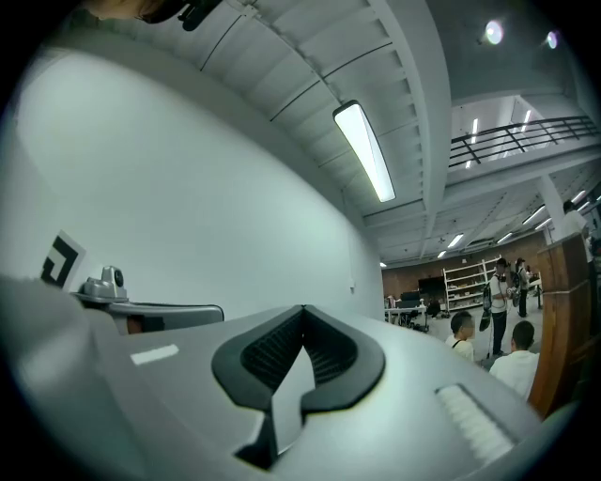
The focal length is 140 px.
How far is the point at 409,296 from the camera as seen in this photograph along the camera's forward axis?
3232 millimetres

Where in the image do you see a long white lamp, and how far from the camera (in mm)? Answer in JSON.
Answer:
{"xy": [364, 150], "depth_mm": 934}

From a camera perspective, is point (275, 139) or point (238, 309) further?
point (275, 139)

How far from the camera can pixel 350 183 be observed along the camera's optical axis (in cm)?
176.9

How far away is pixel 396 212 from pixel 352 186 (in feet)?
3.482

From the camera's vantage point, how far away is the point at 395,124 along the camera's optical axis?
3.340 feet

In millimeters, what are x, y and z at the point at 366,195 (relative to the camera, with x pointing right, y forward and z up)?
(924, 1980, 636)

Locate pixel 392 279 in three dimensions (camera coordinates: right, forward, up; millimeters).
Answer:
(2656, 3851, -1252)

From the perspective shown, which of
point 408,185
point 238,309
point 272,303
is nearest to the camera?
point 238,309

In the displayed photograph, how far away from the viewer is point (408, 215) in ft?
6.897

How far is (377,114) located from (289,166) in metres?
0.951

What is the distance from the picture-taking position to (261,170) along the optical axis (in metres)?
0.870

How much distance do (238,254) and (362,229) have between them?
2.069m

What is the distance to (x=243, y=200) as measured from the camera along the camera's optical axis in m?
0.729

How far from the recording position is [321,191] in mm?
1449

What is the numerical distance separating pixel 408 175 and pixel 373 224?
1.046m

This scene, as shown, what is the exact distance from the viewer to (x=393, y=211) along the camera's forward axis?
87.90 inches

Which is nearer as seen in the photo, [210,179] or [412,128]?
[210,179]
